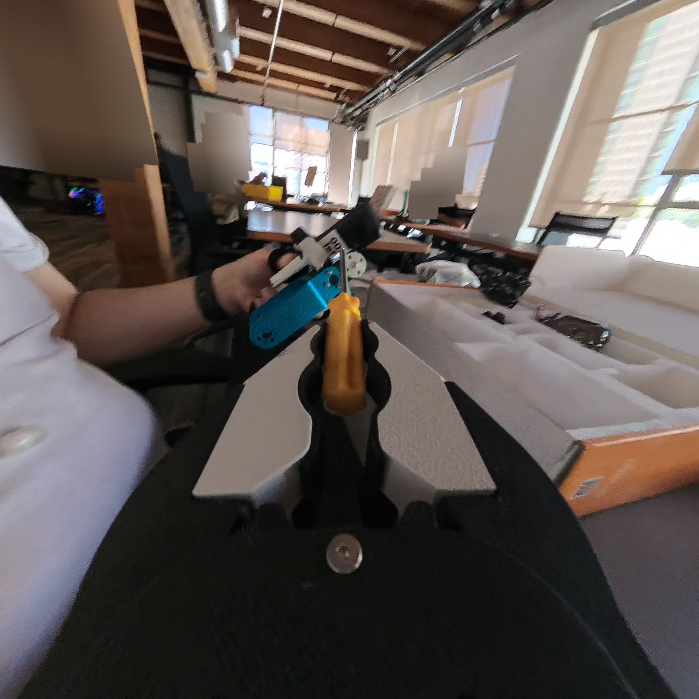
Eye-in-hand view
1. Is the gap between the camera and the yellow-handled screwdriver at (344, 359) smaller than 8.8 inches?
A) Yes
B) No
A) Yes
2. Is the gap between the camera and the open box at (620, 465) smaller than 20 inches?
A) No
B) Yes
B) Yes
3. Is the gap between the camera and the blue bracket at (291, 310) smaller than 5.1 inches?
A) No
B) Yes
A) No
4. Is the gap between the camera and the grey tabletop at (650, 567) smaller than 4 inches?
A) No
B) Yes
A) No
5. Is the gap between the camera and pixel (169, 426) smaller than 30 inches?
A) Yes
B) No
B) No
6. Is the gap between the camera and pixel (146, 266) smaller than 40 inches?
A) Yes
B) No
B) No
